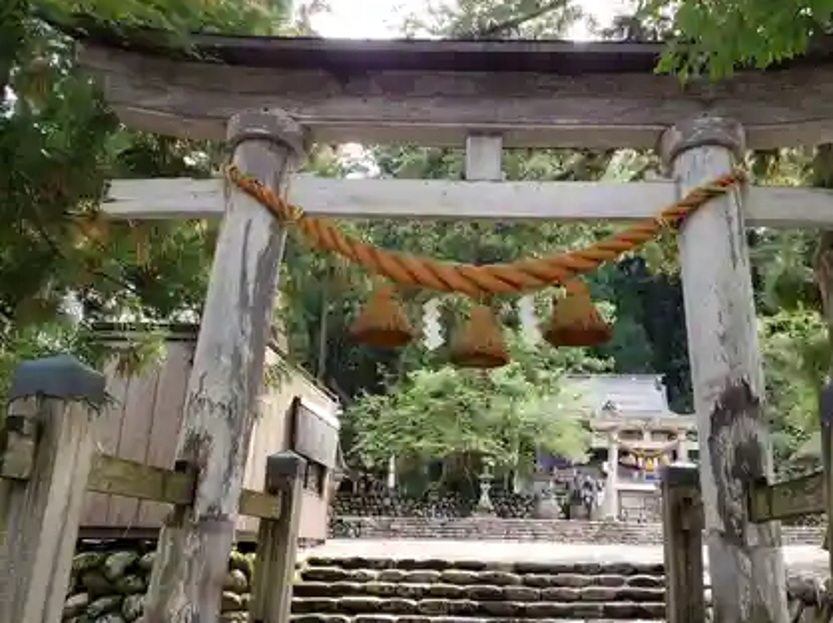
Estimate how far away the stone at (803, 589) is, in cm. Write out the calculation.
Edge pixels: (787, 589), (820, 589)
True size ≈ 23.5 cm
Size in the image = 820 - 787 = 33 px
Focal length ≈ 800 px
Depth = focal length × true size / size in the image = 800 × 23.5 / 33 = 569.7 cm
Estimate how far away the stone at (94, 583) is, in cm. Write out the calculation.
Edge pixels: (80, 583), (112, 583)
True size ≈ 28.6 cm
Size in the image = 112 - 80 = 32 px
Depth = focal length × true size / size in the image = 800 × 28.6 / 32 = 715.0 cm
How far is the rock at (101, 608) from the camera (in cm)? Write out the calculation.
Edge pixels: (85, 613), (121, 597)
True size ≈ 34.3 cm
Size in the image = √((121 - 85)² + (613 - 597)²) = 39 px
Depth = focal length × true size / size in the image = 800 × 34.3 / 39 = 703.6 cm
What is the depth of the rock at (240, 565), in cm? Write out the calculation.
Edge pixels: (253, 553), (248, 580)
True size ≈ 26.2 cm
Size in the image = √((253 - 248)² + (580 - 553)²) = 27 px
Depth = focal length × true size / size in the image = 800 × 26.2 / 27 = 776.3 cm
